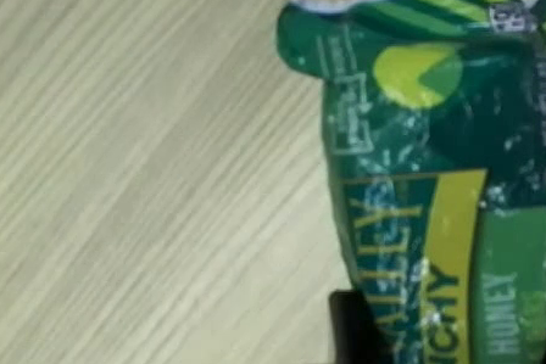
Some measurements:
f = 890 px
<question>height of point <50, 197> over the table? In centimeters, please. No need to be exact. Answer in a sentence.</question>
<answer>It's 0 cm up.</answer>
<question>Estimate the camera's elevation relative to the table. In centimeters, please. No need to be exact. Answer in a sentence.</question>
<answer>It's 31 cm up.</answer>
